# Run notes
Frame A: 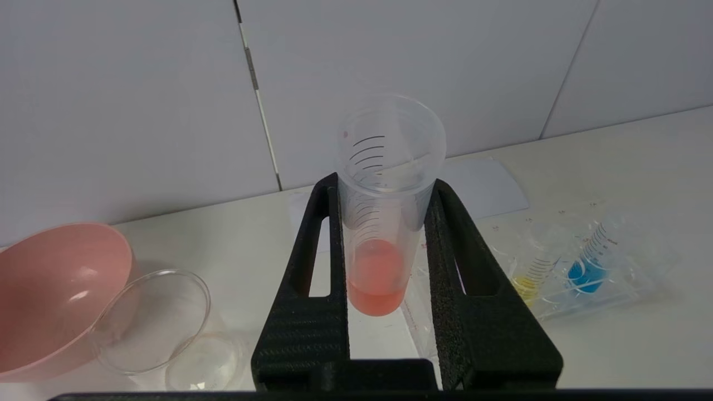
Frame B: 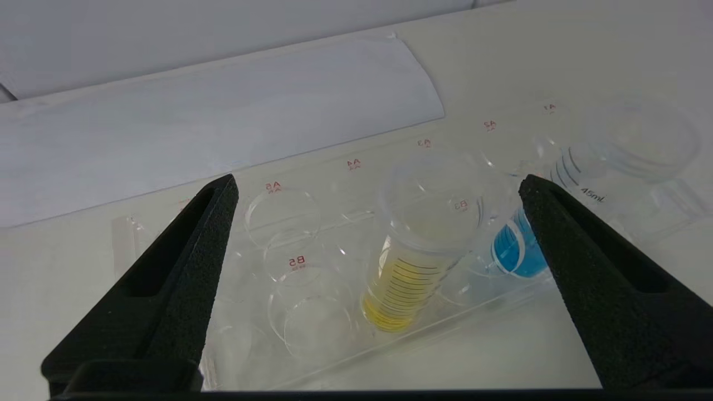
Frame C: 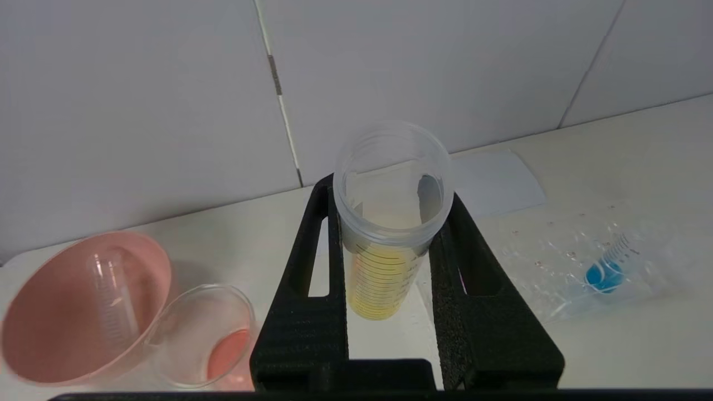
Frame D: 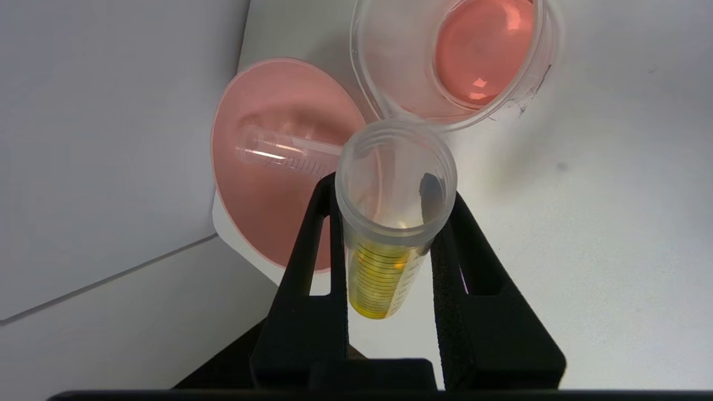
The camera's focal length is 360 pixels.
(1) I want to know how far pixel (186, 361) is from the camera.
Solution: 603 mm
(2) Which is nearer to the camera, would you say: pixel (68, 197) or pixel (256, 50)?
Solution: pixel (68, 197)
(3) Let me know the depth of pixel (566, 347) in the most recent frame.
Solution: 256 mm
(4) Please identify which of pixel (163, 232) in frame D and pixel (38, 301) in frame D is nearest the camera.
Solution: pixel (38, 301) in frame D
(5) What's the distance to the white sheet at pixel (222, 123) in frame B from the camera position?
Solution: 258 mm
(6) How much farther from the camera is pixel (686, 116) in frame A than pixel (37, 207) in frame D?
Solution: 321 mm
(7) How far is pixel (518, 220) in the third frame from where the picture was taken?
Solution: 448 mm
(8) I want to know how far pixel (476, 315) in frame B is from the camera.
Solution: 203 mm
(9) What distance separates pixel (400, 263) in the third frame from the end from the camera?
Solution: 105 mm
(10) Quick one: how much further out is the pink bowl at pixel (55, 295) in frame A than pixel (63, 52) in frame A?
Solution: 56 mm
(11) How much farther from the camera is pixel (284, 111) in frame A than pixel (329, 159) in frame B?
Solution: 162 mm
